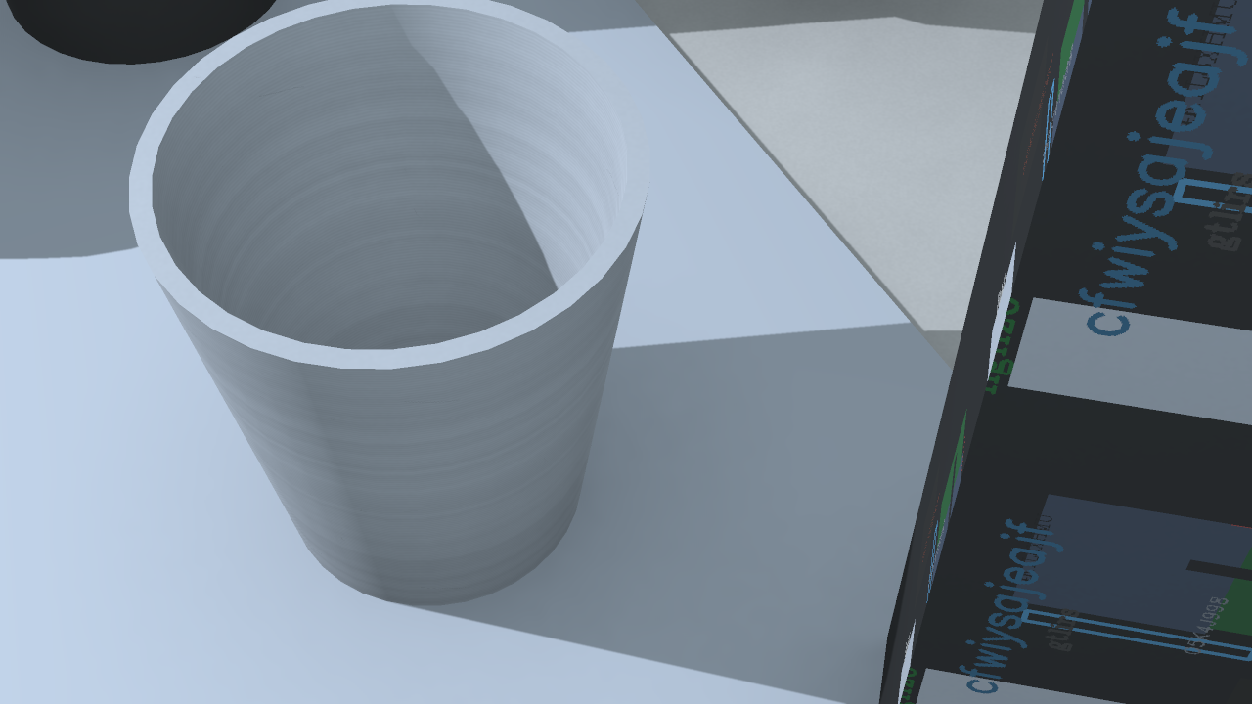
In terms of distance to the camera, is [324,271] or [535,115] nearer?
[535,115]

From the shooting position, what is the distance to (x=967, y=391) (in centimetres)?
19.4

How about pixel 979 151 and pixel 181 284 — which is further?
pixel 979 151

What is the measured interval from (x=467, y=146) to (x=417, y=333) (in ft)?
0.137

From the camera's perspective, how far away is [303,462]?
246 millimetres

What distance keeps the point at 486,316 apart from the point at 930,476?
9.2 cm

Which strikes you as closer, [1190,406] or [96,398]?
[1190,406]

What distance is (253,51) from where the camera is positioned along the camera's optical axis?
0.832 feet

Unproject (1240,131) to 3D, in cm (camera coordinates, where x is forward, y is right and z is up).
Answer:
(14.0, 4.8, 1.7)

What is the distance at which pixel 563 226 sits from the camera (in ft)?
0.894

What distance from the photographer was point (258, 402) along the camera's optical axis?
0.235 metres

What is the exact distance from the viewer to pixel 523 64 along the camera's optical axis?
0.259m

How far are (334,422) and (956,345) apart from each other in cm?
13.1

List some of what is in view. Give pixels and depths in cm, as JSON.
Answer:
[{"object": "cup", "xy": [397, 243], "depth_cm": 28.9}]

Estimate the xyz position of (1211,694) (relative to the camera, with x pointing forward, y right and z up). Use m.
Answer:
(0.208, 0.068, -0.040)

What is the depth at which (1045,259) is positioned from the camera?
0.512ft

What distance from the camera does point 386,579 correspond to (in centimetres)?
27.6

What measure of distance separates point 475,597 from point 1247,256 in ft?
0.527
